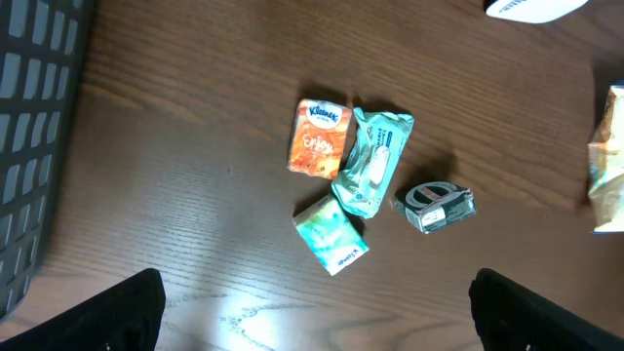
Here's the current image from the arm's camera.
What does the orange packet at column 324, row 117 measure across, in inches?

2.0 in

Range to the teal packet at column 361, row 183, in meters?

0.328 m

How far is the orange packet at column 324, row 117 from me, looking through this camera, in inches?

12.3 in

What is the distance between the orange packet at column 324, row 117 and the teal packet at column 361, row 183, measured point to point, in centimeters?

7.8 cm

